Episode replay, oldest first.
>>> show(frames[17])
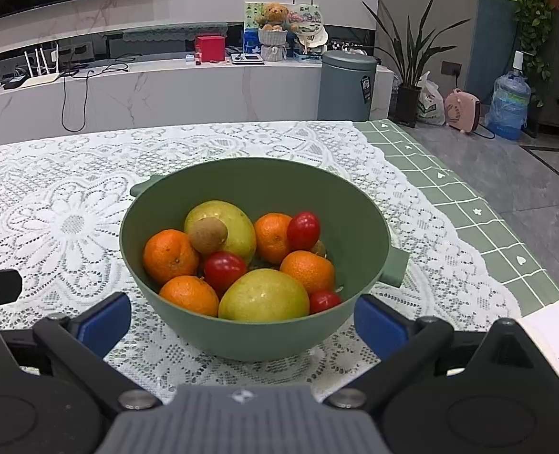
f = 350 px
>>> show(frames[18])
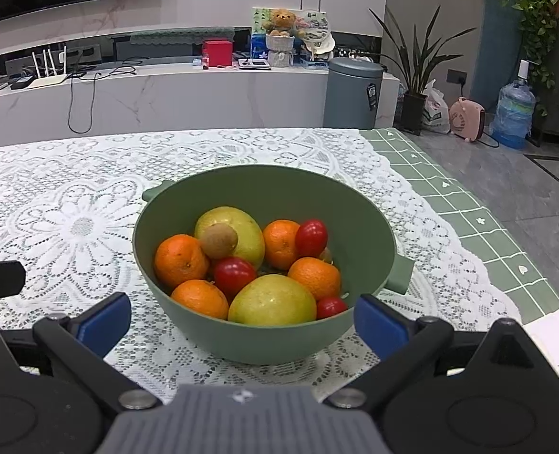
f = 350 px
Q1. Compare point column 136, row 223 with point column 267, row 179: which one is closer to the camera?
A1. point column 136, row 223

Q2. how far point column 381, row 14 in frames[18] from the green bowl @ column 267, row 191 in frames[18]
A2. 1.880m

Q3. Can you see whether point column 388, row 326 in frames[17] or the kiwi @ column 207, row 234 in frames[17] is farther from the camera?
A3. the kiwi @ column 207, row 234 in frames[17]

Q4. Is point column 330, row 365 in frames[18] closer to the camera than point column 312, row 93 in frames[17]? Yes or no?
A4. yes

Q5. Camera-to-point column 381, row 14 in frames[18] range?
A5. 1.704m

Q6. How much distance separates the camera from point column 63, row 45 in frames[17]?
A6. 1.419m

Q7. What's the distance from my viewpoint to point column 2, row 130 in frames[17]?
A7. 1.357m

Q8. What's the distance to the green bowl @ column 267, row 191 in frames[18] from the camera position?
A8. 0.347m

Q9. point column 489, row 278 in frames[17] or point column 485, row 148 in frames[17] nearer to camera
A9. point column 489, row 278 in frames[17]

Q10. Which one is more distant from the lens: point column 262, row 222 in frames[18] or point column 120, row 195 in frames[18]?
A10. point column 120, row 195 in frames[18]

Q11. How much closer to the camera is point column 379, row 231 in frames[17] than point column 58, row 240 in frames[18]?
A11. 0.077m

